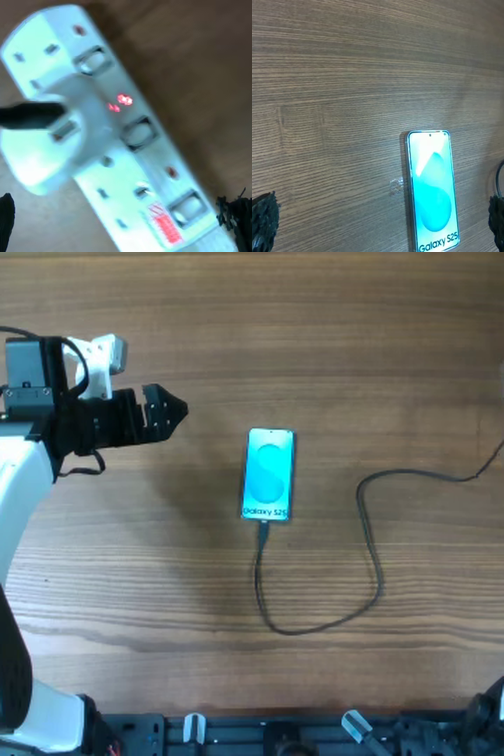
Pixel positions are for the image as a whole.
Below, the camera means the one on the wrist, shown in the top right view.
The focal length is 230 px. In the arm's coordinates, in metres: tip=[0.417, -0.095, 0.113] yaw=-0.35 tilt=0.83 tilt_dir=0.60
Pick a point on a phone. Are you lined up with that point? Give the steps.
Phone: at (433, 190)
Going straight down, the gripper lands at: (309, 186)
Offset right in the image: about 0.144 m
Offset up in the image: about -0.009 m
Image right, in the arm's axes = (cos(yaw), sin(yaw)) = (cos(-0.35), sin(-0.35)) = (0.939, -0.343)
Image up, in the arm's axes = (-sin(yaw), cos(yaw)) = (0.343, 0.939)
Move = offset right * image right + offset up * image up = 0.144 * (0.939, -0.343) + (-0.009) * (0.343, 0.939) = (0.132, -0.058) m
New position = tip + move = (0.417, -0.095) + (0.132, -0.058) = (0.549, -0.153) m
Distance to move = sqrt(0.132^2 + (-0.058)^2) = 0.144 m
Lined up (within 0.02 m)? 0.144 >= 0.02, so no
